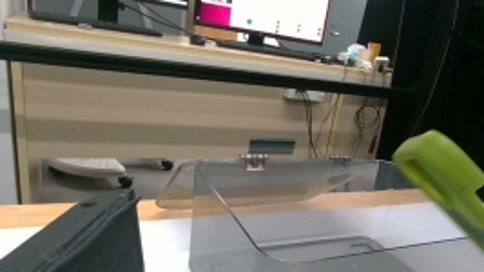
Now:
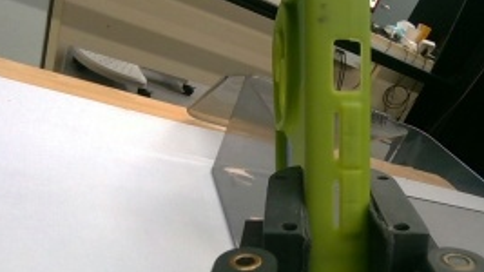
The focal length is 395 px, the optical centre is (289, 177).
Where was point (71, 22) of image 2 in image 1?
[37, 136]
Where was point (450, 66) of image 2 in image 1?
[408, 74]
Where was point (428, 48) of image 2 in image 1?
[383, 63]
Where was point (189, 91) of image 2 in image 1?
[169, 166]
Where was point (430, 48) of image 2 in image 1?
[385, 62]
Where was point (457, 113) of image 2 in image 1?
[429, 116]
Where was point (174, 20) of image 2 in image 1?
[135, 107]
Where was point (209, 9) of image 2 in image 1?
[165, 87]
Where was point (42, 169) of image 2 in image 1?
out of view
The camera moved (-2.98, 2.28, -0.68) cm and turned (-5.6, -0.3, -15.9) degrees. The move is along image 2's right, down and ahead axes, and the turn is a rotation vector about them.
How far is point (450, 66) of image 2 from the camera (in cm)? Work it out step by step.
Match in image 1: (408, 74)
Lens distortion: small
Without the rotation = (408, 74) rotated by (5.6, 0.3, 15.9) degrees = (443, 70)
Disparity in x = 443 - 450 = -7 px, too small to triangulate
Estimated depth ≈ 145.2 cm
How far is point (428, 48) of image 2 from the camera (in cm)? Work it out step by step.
Match in image 1: (383, 63)
Lens distortion: small
Without the rotation = (383, 63) rotated by (5.6, 0.3, 15.9) degrees = (422, 52)
Disparity in x = 422 - 428 = -6 px, too small to triangulate
Estimated depth ≈ 174.0 cm
